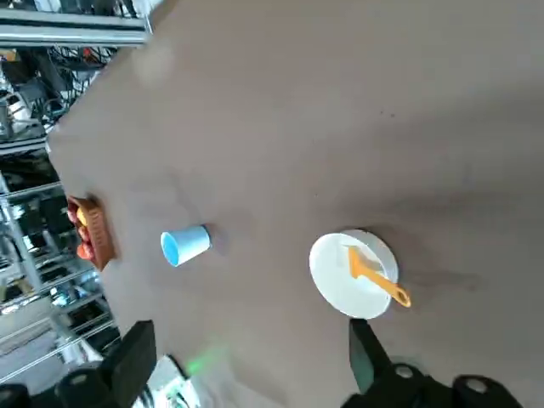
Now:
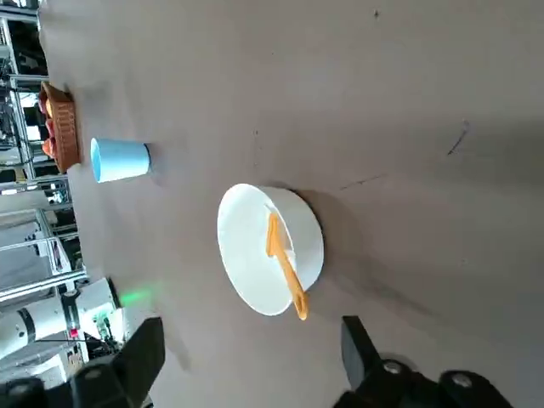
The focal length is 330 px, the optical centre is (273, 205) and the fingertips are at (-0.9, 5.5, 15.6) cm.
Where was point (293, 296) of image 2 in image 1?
[391, 294]
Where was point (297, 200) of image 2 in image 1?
[367, 234]
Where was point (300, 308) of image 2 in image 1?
[403, 300]
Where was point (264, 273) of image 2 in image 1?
[353, 291]
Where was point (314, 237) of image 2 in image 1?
[388, 255]
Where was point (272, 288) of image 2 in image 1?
[364, 299]
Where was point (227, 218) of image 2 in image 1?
[317, 260]
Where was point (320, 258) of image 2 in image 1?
[396, 268]
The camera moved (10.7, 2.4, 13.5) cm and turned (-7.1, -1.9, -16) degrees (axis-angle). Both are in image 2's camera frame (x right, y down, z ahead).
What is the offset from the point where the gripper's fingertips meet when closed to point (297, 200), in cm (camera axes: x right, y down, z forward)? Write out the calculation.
Match in image 1: (367, 234)
Lens distortion: small
Corrected for the turn = (367, 234) rotated by (7.1, 1.9, 16) degrees = (372, 220)
Disparity in x = 372 - 297 = 75 px
Pixels from centre = 372 - 273 = 99 px
Depth = (focal length * move right - pixels from centre * move ahead) / disparity = (330 * 10.7 - 99 * 13.5) / 75 = (3531 - 1336.5) / 75 = 2194.5 / 75 = 29.3 cm
Right of the camera = (x - centre x) * depth / focal length = (297 - 273) * 29.3 / 330 = 2.1 cm
Down from the camera = (y - centre y) * depth / focal length = (200 - 205) * 29.3 / 330 = -0.4 cm
From the fingertips = (right, down, depth) - fingertips = (2.1, -0.4, 29.3) - (-0.9, 5.5, 15.6) = (3.0, -5.9, 13.7) cm
If I closed now, would that point be between the fingertips? no
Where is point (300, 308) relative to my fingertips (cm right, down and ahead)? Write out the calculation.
Match in image 1: (403, 300)
Lens distortion: small
Corrected for the turn = (403, 300) rotated by (7.1, 1.9, 16) degrees = (386, 291)
Disparity in x = 386 - 300 = 86 px
Pixels from centre = 386 - 273 = 113 px
Depth = (focal length * move right - pixels from centre * move ahead) / disparity = (330 * 10.7 - 113 * 13.5) / 86 = (3531 - 1525.5) / 86 = 2005.5 / 86 = 23.3 cm
Right of the camera = (x - centre x) * depth / focal length = (300 - 273) * 23.3 / 330 = 1.9 cm
Down from the camera = (y - centre y) * depth / focal length = (308 - 205) * 23.3 / 330 = 7.3 cm
From the fingertips = (right, down, depth) - fingertips = (1.9, 7.3, 23.3) - (-0.9, 5.5, 15.6) = (2.8, 1.8, 7.7) cm
If I closed now, would that point be between the fingertips? no
